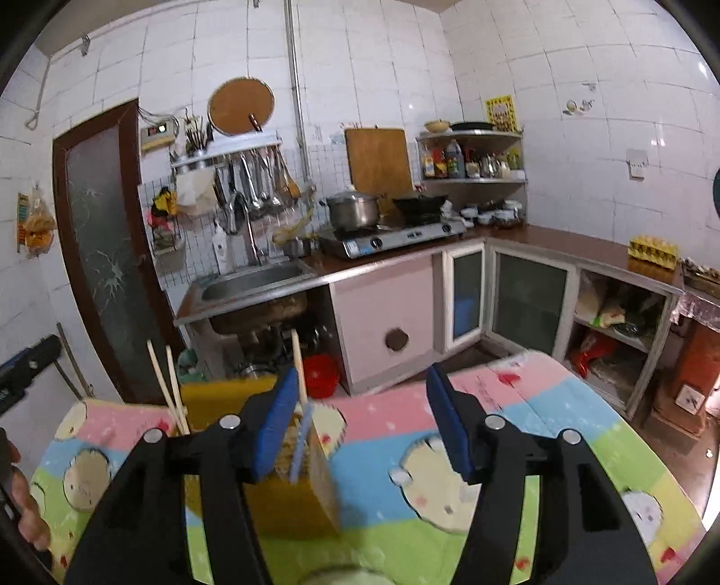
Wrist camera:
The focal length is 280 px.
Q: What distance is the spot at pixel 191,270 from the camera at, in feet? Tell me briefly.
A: That's 4.2 ft.
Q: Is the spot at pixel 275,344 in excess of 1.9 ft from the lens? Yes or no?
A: yes
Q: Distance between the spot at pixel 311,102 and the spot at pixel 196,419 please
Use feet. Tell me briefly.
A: roughly 5.4 ft
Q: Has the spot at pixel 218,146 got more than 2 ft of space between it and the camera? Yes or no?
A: yes
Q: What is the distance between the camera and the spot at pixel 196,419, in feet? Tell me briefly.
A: It's about 0.7 ft away.
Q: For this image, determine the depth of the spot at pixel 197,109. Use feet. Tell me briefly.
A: Its depth is about 3.4 ft.
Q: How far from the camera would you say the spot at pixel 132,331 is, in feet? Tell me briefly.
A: That's 3.9 ft.
